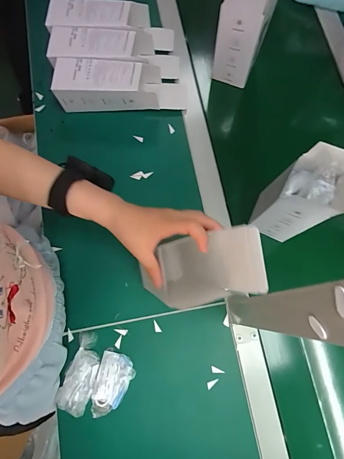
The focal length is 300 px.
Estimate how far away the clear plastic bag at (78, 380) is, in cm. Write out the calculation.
Endpoints: (96, 333), (67, 412)
Physical span ≈ 13.2 cm
Span in the image = sqrt((96 - 67)^2 + (412 - 333)^2) = 84 px
Depth = focal length * physical span / span in the image = 300 * 13.2 / 84 = 47.1 cm
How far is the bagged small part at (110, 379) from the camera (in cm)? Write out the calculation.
Endpoints: (116, 352), (97, 418)
Physical span ≈ 10.8 cm
Span in the image = sqrt((116 - 97)^2 + (418 - 352)^2) = 69 px
Depth = focal length * physical span / span in the image = 300 * 10.8 / 69 = 47.0 cm
